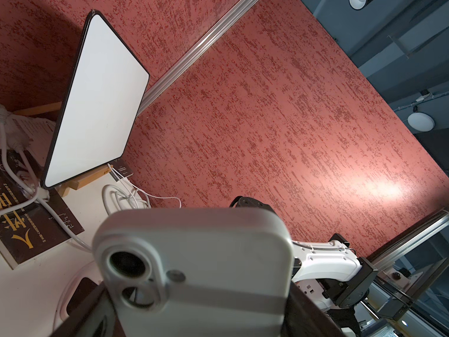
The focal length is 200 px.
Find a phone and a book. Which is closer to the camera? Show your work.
Phone: at (161, 270), depth ≈ 7.1 cm
Book: at (26, 231), depth ≈ 32.5 cm
Comparison: 7.1 < 32.5
Answer: phone
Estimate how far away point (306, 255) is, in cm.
35.9
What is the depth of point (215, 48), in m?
0.797
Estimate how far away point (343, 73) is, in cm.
74.1
